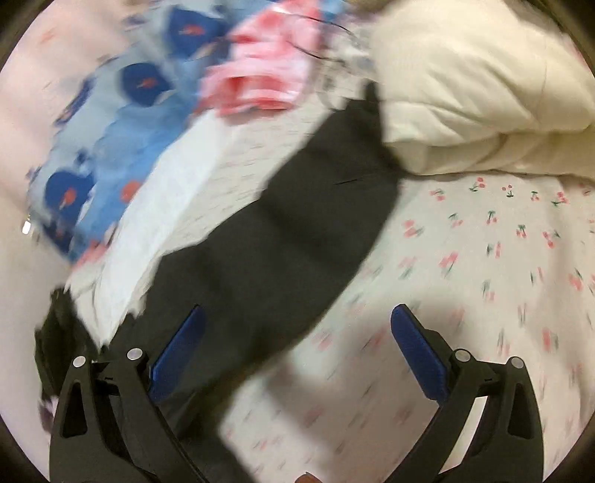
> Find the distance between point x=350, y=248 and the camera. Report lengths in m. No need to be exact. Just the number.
0.17
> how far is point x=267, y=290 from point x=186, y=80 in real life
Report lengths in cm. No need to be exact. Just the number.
65
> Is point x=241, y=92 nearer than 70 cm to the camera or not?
Yes.
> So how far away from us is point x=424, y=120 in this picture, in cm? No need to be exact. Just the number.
12
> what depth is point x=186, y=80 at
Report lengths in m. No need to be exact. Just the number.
0.48
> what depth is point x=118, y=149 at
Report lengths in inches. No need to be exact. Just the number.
22
